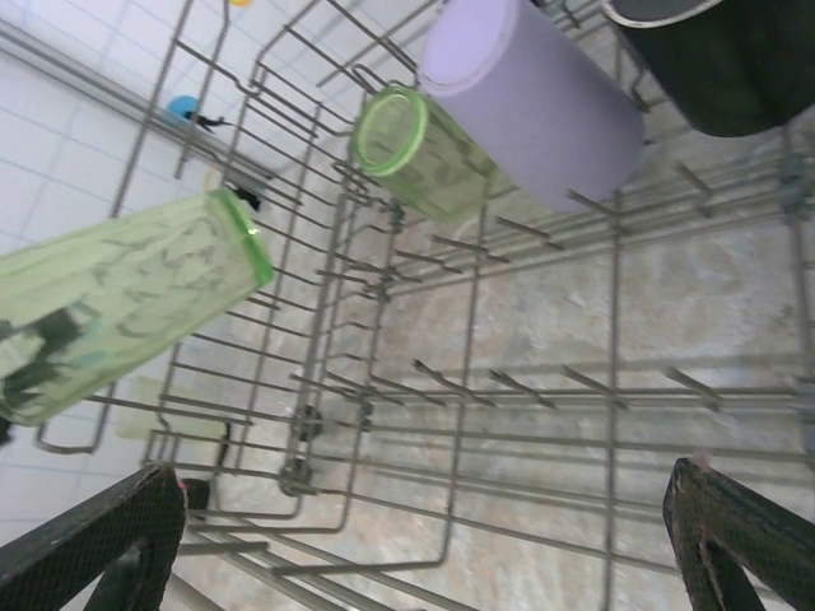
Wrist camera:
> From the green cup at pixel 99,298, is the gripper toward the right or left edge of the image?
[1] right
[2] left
1
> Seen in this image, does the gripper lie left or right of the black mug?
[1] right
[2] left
2
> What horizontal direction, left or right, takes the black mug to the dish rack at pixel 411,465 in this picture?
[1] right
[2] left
2
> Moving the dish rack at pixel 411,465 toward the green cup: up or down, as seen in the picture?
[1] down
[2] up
2
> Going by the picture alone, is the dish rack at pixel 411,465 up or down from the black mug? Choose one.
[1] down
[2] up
1
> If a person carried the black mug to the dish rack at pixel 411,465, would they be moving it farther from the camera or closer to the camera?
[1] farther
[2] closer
1
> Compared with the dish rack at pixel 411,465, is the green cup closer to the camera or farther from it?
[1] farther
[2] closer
2
